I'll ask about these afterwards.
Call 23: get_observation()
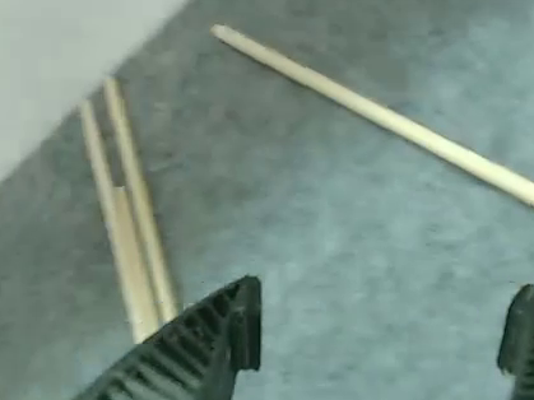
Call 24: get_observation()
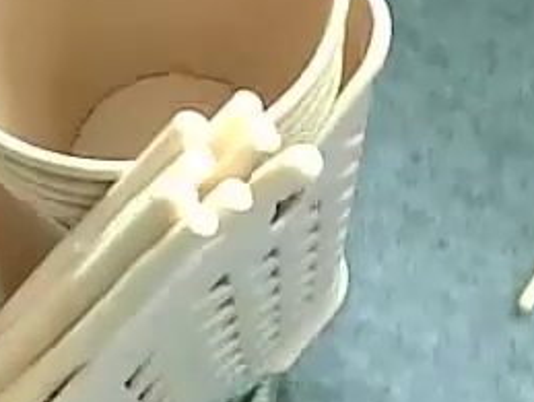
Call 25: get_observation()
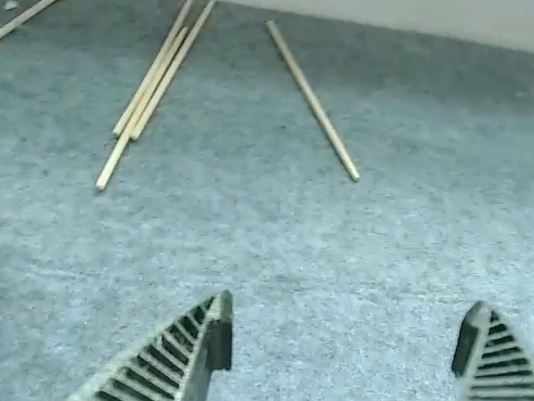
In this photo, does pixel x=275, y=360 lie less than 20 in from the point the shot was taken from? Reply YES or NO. YES
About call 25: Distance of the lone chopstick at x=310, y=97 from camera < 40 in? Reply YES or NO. YES
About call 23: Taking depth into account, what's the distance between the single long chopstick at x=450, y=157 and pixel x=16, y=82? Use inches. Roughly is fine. 9 in
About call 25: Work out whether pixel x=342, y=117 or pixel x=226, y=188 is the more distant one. pixel x=342, y=117
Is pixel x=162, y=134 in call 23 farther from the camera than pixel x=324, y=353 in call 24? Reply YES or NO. NO
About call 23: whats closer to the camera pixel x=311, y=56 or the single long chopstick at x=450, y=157 the single long chopstick at x=450, y=157
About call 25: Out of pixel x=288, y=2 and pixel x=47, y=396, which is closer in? pixel x=47, y=396
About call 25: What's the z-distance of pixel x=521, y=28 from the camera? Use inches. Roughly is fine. 21 in
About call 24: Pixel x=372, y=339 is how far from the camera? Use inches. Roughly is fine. 13 in
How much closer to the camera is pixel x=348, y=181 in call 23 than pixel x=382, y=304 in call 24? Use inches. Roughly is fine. 5 in
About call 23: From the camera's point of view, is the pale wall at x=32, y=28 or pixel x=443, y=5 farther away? the pale wall at x=32, y=28
